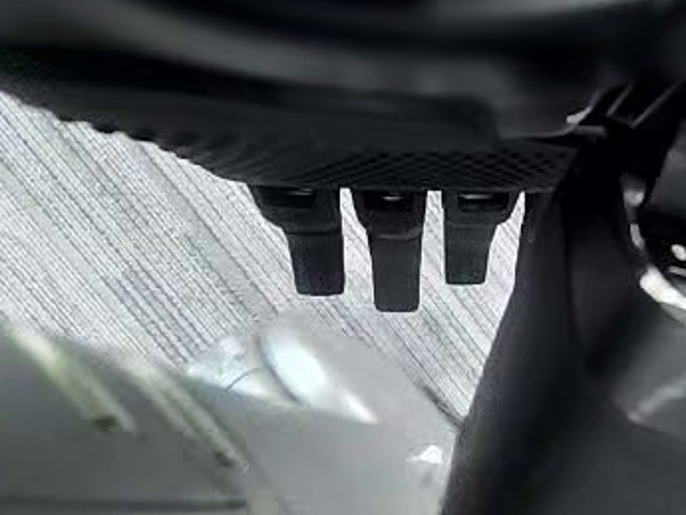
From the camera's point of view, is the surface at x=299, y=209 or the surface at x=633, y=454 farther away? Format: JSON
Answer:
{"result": "surface at x=299, y=209"}
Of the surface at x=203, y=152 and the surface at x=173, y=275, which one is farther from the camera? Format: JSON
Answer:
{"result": "surface at x=173, y=275"}
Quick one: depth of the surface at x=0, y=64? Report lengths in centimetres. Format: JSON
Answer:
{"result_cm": 7.1}
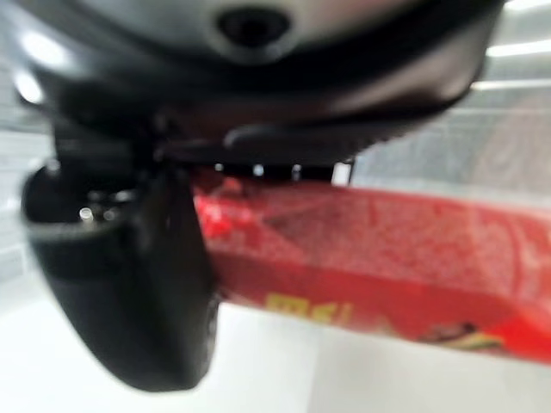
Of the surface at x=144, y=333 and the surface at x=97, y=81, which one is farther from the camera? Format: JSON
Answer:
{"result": "surface at x=144, y=333"}
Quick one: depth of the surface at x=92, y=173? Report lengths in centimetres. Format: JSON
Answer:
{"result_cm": 6.1}
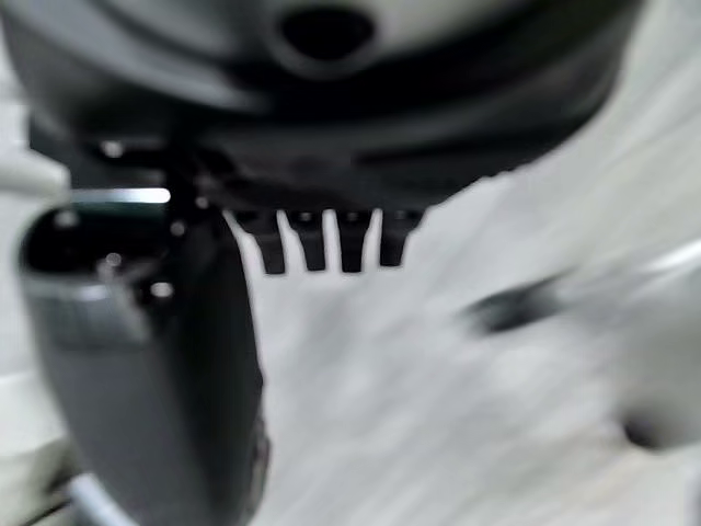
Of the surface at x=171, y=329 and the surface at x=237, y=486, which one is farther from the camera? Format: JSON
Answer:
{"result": "surface at x=237, y=486"}
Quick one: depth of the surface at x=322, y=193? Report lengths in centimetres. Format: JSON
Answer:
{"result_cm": 7.5}
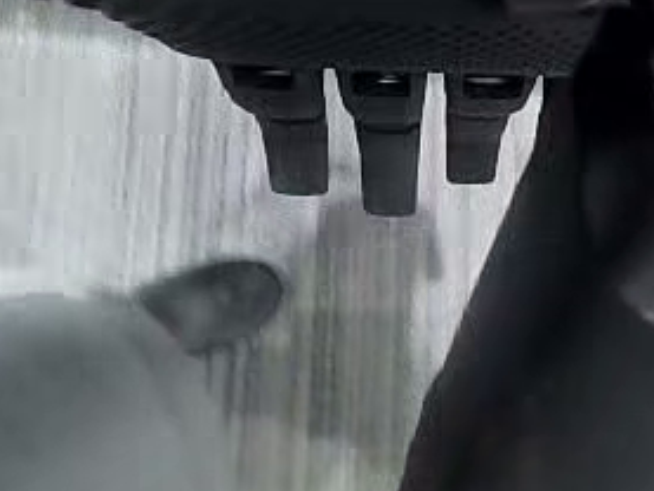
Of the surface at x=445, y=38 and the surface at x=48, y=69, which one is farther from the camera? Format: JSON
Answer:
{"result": "surface at x=48, y=69"}
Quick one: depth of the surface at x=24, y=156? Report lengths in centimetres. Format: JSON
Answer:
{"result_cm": 65.8}
